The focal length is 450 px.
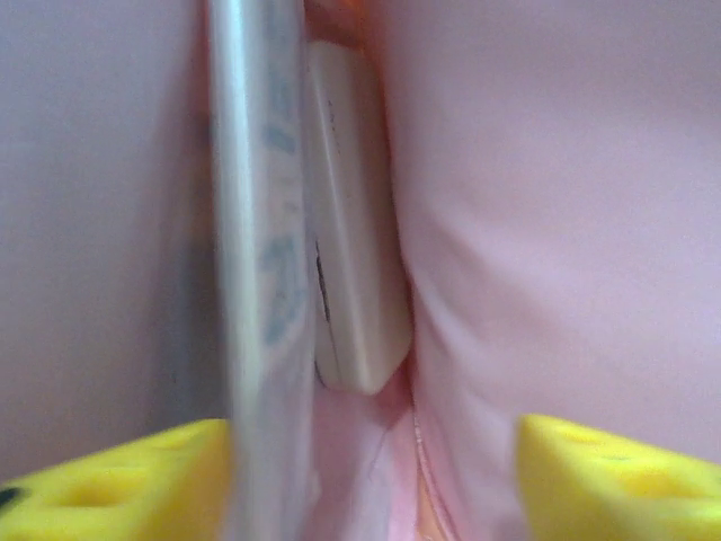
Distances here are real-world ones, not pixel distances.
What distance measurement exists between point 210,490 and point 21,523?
2.9cm

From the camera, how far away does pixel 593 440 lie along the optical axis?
7.6 centimetres

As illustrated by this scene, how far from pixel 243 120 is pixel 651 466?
0.091 meters

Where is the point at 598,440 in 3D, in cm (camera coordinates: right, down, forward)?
(4.1, 2.8, 7.6)

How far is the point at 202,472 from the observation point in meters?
0.077

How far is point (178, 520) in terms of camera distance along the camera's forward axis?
68mm

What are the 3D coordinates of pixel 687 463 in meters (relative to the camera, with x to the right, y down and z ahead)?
(0.050, 0.029, 0.067)

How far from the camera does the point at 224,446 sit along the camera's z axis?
0.287 feet

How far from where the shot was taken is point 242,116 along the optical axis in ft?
0.274

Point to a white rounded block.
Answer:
(354,248)

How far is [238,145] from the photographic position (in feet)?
0.276

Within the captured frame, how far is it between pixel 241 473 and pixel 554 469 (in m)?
0.061

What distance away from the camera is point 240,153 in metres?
0.084

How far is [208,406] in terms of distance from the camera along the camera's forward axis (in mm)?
131
